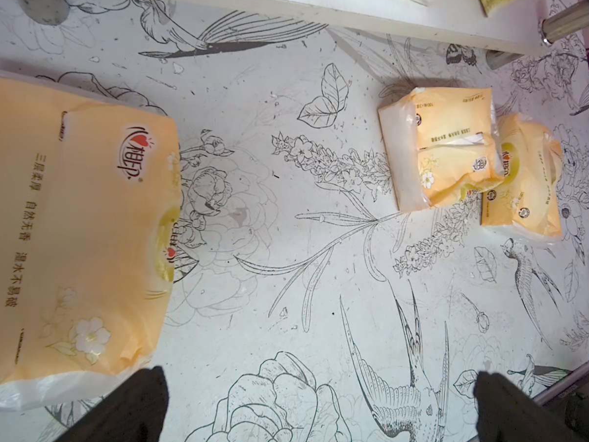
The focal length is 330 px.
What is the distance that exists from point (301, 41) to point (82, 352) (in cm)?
25.1

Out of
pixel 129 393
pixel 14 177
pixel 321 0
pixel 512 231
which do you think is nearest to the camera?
pixel 129 393

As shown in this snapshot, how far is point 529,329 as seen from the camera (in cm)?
38.0

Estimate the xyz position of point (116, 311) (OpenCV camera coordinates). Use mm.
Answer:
(-83, 40, 167)

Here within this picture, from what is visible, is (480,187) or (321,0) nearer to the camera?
(321,0)

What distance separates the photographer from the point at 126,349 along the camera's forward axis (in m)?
0.169

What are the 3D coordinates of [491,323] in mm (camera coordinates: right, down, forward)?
(217, 105, 351)

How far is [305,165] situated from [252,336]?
0.127 m

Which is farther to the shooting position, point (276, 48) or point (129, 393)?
point (276, 48)

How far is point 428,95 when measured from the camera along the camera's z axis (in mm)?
281

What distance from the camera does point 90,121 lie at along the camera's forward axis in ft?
0.559

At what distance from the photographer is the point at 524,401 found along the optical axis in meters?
0.077

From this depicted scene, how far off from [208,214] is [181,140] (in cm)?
5.0

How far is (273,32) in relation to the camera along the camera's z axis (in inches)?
10.44

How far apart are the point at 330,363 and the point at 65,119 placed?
226 millimetres

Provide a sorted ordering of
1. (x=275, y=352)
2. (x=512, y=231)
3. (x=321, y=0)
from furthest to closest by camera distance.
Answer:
1. (x=512, y=231)
2. (x=275, y=352)
3. (x=321, y=0)

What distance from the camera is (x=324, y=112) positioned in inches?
11.03

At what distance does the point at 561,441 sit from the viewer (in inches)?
2.56

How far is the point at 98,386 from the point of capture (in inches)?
6.57

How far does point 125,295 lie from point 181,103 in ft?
0.411

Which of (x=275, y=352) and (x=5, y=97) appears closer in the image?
(x=5, y=97)

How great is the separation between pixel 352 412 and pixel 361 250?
4.73 inches

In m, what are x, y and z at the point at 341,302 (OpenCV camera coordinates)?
(0.039, 0.062, 0.271)
